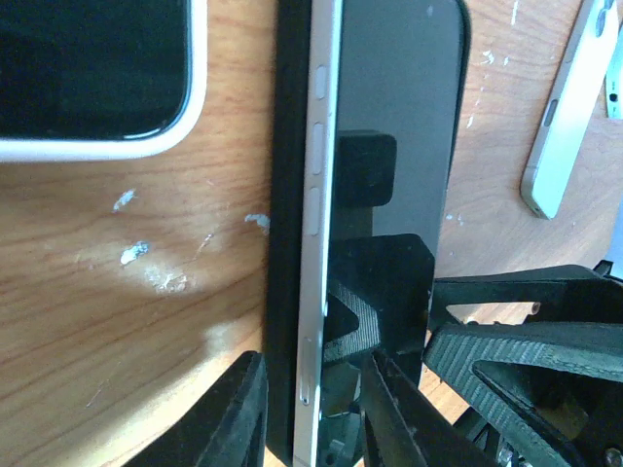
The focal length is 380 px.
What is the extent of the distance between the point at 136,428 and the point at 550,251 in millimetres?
335

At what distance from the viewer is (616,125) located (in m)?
0.379

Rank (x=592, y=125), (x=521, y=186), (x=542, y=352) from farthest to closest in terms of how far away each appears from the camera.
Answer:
(x=592, y=125) > (x=521, y=186) > (x=542, y=352)

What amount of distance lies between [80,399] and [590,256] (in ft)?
1.742

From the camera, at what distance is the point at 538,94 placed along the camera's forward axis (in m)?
0.219

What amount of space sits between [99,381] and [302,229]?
58mm

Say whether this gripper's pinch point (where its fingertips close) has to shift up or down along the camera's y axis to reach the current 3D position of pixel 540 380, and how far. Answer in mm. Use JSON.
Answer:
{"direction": "down", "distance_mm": 25}

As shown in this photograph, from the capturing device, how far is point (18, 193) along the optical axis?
65mm

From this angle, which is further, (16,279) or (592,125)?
(592,125)

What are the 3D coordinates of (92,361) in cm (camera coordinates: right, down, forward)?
(-4.6, 2.7, 8.1)

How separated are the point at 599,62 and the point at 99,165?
0.317m

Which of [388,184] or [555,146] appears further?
[555,146]

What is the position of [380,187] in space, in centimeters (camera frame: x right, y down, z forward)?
(2.0, -1.3, 10.5)

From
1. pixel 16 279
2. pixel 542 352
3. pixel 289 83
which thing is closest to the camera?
pixel 16 279

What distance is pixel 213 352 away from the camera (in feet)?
0.335

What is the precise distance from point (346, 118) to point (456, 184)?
103 millimetres

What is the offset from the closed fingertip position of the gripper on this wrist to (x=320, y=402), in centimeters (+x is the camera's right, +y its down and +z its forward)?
(0.2, 1.2, 1.0)

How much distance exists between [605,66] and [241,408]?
0.338 meters

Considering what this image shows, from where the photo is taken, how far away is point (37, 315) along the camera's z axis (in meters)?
0.071

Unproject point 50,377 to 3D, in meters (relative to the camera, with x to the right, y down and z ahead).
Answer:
(-0.052, 0.029, 0.075)

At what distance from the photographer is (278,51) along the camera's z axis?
0.092 meters

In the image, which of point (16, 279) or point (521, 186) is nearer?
point (16, 279)

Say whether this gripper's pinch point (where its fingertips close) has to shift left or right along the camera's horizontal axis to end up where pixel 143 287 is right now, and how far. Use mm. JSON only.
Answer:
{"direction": "left", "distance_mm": 38}

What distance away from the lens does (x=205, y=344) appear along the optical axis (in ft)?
0.327

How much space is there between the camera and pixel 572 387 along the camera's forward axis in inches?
5.95

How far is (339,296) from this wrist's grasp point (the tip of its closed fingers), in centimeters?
2.1

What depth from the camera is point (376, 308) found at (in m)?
0.116
